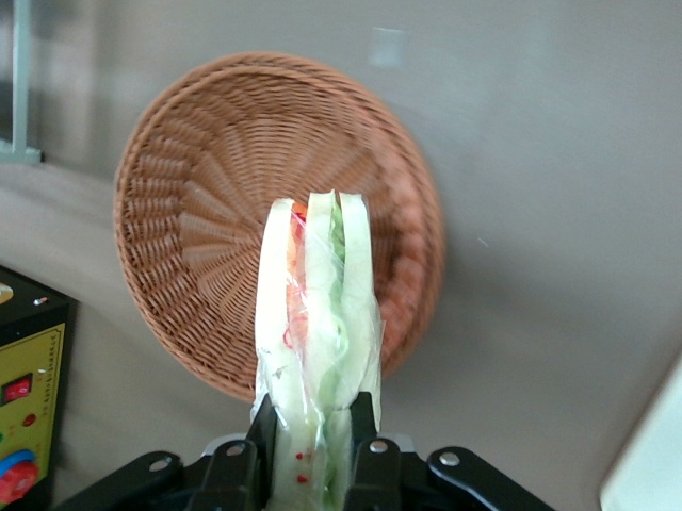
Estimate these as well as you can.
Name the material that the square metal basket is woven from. The basket is not square or metal; it is round and looks like woven brown wicker.
which is deeper the spot at <164, 476> or the reddish-brown wicker basket @ <204, 212> reddish-brown wicker basket @ <204, 212>
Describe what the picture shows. A black gripper holds an item in clear wrap, with white, green and orange-red layers, above a round woven basket on a grey surface, with part of a yellow control panel at the left.
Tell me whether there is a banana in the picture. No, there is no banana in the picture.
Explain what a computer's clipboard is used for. A clipboard temporarily holds copied or cut data so that it can be pasted somewhere else.
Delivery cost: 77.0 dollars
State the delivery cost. The delivery cost is 77.0 dollars.
